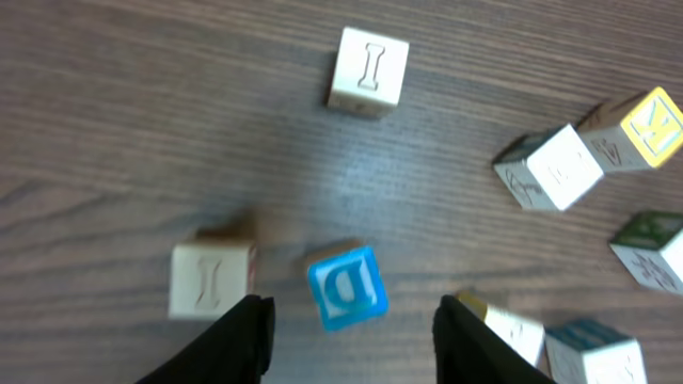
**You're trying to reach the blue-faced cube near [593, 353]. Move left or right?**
right

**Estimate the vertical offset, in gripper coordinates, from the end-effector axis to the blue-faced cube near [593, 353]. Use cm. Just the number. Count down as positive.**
6.8

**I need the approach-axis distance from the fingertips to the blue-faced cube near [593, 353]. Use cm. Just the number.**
4.2

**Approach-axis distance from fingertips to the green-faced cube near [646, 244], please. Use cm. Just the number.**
7.8

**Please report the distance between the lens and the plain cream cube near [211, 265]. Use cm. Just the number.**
14.3

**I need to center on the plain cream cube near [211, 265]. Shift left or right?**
left

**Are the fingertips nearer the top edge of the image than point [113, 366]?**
yes

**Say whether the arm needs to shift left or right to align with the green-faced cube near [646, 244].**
right

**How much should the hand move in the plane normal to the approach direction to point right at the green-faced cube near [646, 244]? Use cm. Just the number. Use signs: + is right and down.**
[15.8, 3.0]

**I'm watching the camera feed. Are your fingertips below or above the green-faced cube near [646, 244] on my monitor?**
below

